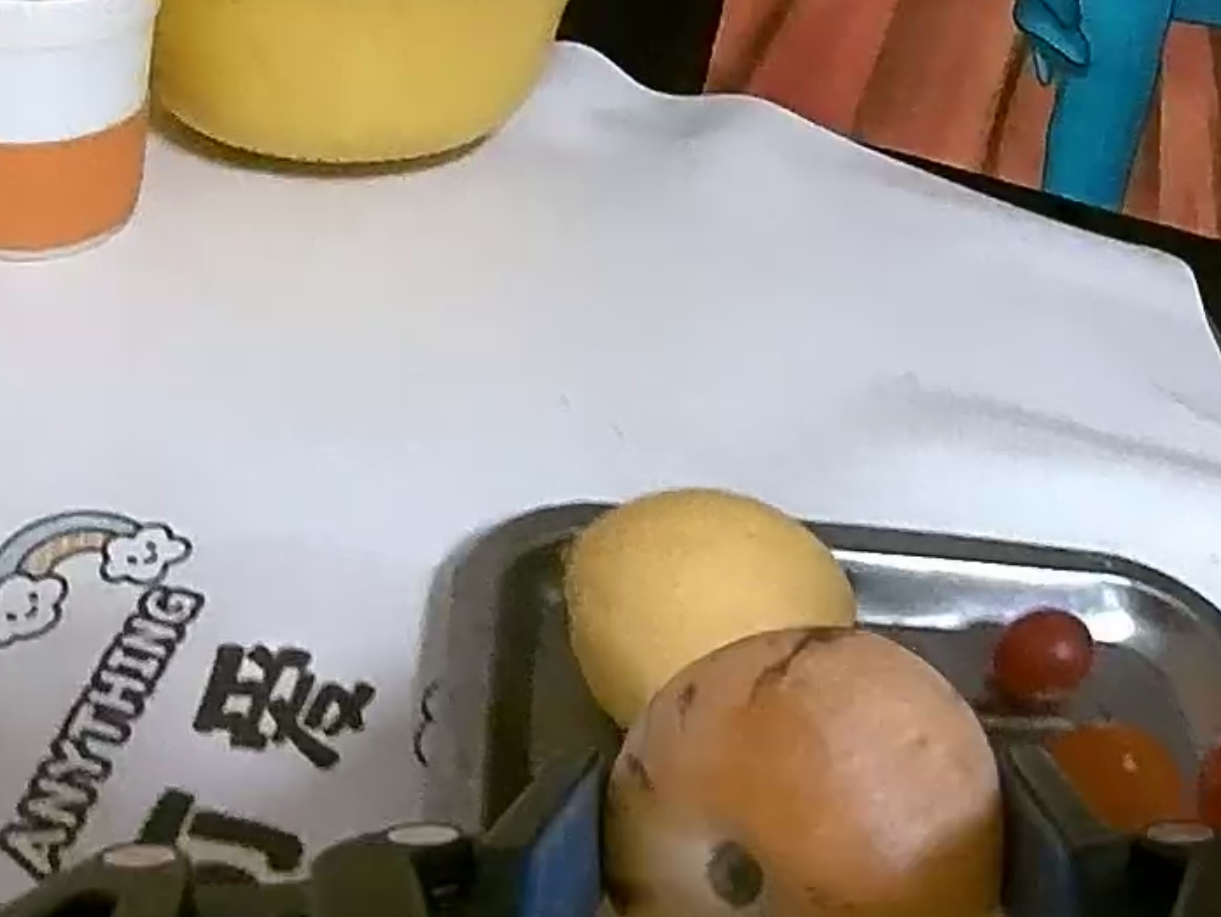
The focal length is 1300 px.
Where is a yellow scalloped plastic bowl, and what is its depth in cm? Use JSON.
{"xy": [286, 51], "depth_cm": 40.8}
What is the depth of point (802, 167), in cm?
58.2
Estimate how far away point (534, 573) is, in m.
0.305
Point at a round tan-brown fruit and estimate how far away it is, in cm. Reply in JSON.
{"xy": [802, 800], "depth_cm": 13.2}
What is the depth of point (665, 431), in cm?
38.8
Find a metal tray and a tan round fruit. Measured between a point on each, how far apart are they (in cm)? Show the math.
Metal tray: pixel (509, 706), depth ≈ 27.2 cm
Tan round fruit: pixel (684, 573), depth ≈ 25.7 cm
Difference in the image plane ≈ 5.0 cm
Depth difference = 27.2 − 25.7 = 1.5 cm
Straight-line distance = √(difference in the image plane² + depth difference²) = √(5.0² + 1.5²) = 5.2 cm
